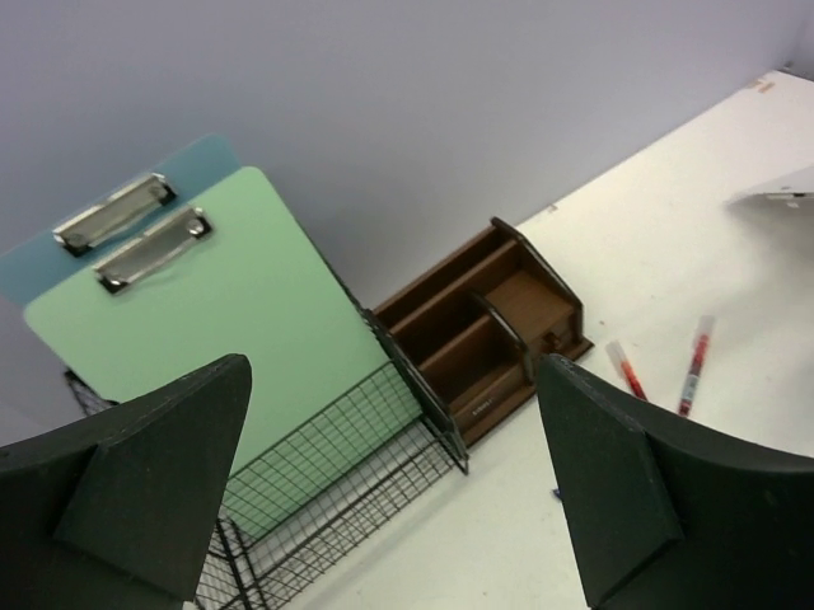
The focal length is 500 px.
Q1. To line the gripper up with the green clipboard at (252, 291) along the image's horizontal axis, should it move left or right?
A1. Left.

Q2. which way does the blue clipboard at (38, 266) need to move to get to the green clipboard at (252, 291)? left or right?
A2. Right.

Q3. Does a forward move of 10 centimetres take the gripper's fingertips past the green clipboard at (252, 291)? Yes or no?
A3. No.

